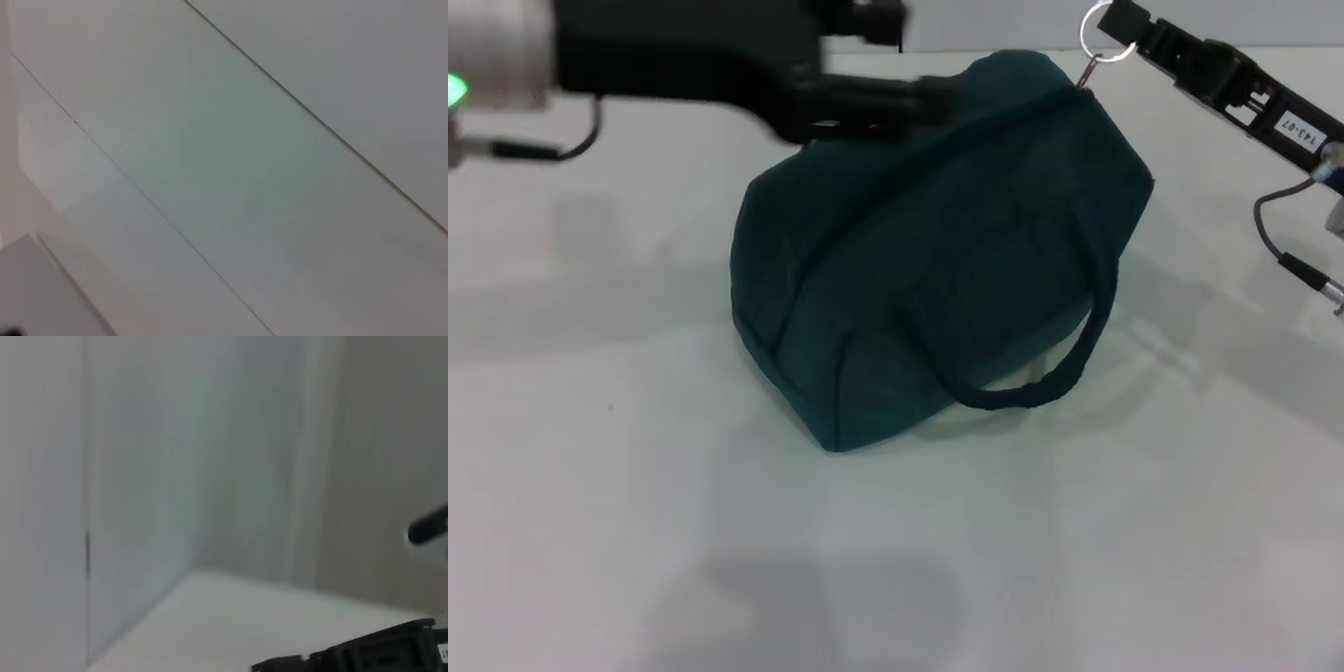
pixel (275, 365) distance from lens:
101.1 centimetres
pixel (13, 386) distance from lens:
47.8 centimetres
pixel (92, 404) distance from lens:
57.8 centimetres
pixel (353, 404) distance from lens:
142.6 centimetres
pixel (218, 669) distance from lens:
71.0 centimetres
pixel (69, 419) distance from lens:
55.2 centimetres
pixel (60, 586) z distance from camera:
59.7 centimetres
